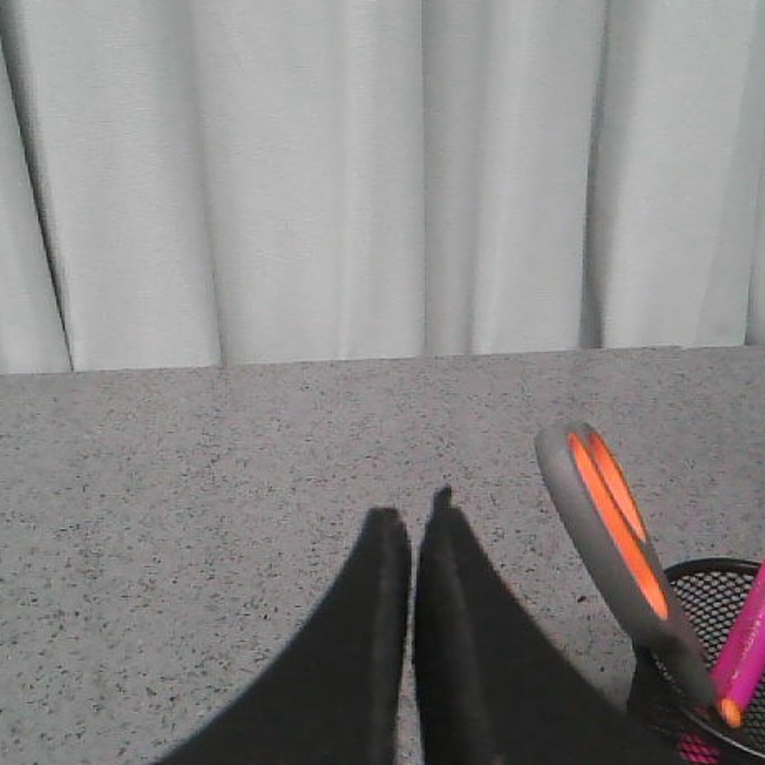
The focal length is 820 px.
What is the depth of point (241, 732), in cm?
6.3
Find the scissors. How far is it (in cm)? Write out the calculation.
Pixel: (594, 503)
Opposite edges: (559, 425), (680, 689)
Size in the image = √((680 − 559)² + (689 − 425)²) = 290 px
Physical size ≈ 9.3 cm
Distance = focal length × physical size ÷ size in the image = 820 × 9.3 ÷ 290 = 26.3 cm
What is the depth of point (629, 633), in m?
0.249
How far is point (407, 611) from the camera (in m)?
0.087
